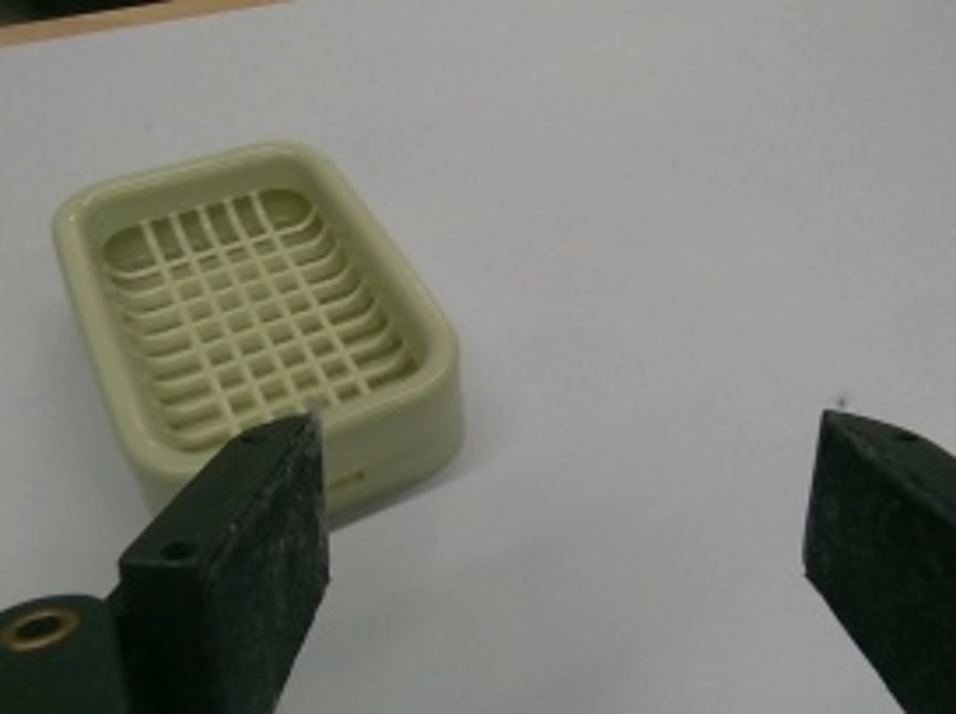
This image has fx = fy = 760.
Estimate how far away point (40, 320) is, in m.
0.236
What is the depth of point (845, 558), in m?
0.094
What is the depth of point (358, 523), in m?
0.195
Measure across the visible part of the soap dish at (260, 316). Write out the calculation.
Physical size ≈ 8.1 cm
Opposite edges: (104, 386), (416, 282)
Apparent size = √((416 − 104)² + (386 − 282)²) = 329 px
